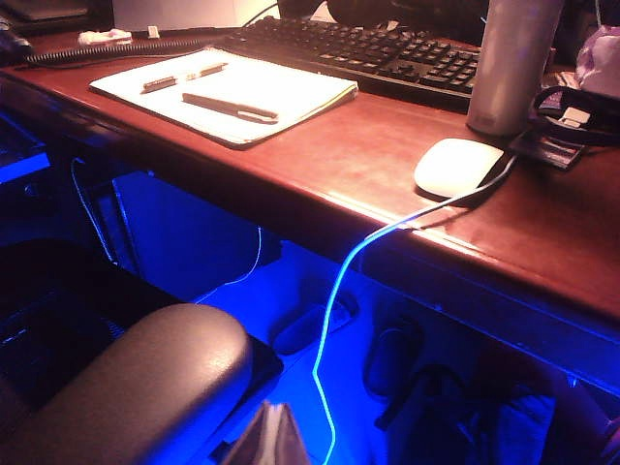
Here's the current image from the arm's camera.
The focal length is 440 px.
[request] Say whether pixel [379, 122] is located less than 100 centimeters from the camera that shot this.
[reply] Yes
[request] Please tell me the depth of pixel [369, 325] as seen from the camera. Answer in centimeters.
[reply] Roughly 129.4 centimeters.
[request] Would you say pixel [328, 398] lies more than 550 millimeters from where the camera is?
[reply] Yes
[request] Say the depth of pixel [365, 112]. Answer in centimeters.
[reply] Maybe 54.0 centimeters.
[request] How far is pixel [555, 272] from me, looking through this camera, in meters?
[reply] 0.304 meters, roughly.
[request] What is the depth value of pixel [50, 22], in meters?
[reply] Looks like 0.814 meters.
